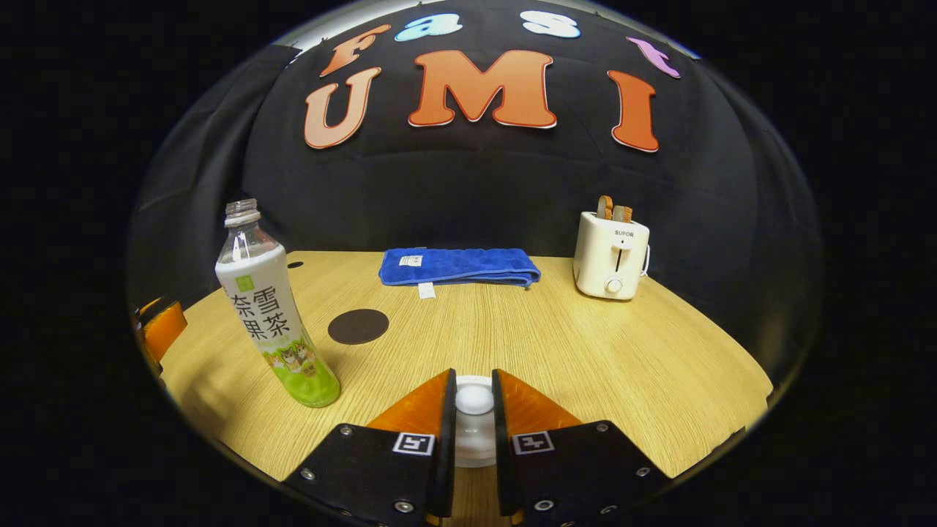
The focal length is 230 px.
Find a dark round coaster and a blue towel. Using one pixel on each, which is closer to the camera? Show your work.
Dark round coaster: at (359, 324), depth ≈ 31.9 cm
Blue towel: at (450, 266), depth ≈ 52.6 cm
Compare the depths: 31.9 < 52.6
Answer: dark round coaster
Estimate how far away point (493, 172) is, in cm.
53.5
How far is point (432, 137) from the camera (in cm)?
49.8
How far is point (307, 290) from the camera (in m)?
0.42
